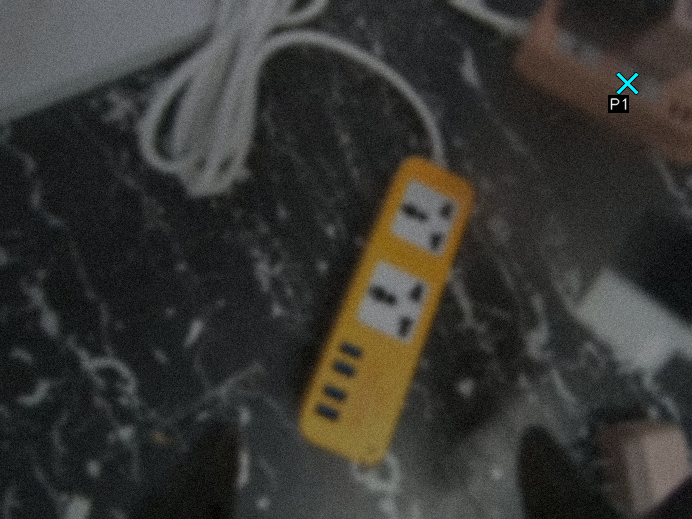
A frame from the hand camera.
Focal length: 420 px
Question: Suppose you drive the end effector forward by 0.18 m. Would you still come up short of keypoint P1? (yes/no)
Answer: yes

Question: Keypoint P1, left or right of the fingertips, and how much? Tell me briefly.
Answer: From here, 0.168 m right.

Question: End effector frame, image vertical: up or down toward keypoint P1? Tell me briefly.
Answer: That's a move up.

